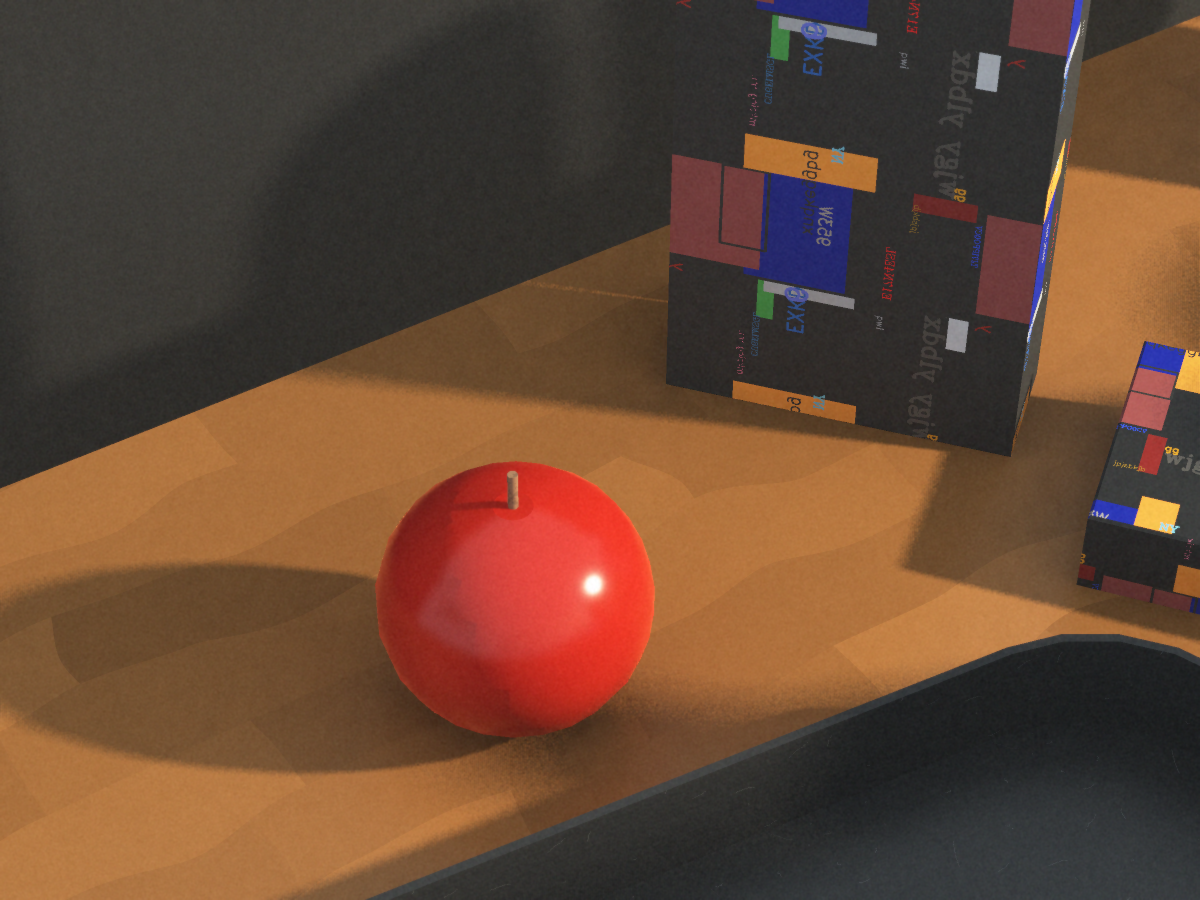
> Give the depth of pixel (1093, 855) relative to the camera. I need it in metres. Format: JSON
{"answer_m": 0.671}
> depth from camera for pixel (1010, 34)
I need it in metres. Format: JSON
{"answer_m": 0.687}
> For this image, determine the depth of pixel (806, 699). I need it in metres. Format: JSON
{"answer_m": 0.711}
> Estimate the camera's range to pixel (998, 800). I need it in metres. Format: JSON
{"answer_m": 0.683}
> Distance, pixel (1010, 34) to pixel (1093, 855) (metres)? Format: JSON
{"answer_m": 0.197}
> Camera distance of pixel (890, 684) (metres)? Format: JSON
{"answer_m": 0.715}
